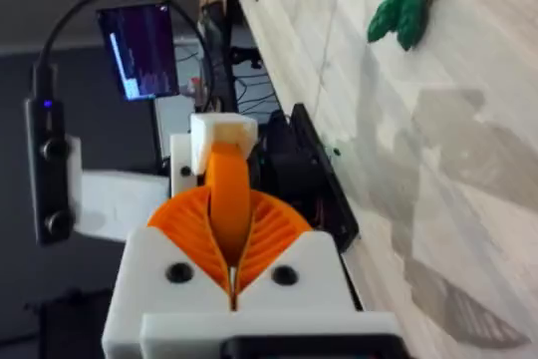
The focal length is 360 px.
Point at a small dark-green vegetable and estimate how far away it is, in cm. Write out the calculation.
Position in the image: (403, 15)
Endpoints: (370, 21), (425, 26)
Span in pixels = √((425 − 370)² + (26 − 21)²) = 55 px
Real span ≈ 3.9 cm
Distance = focal length × real span / span in pixels = 360 × 3.9 / 55 = 25.5 cm
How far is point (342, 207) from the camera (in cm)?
41.5
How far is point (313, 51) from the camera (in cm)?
44.8
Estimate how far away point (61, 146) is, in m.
0.300
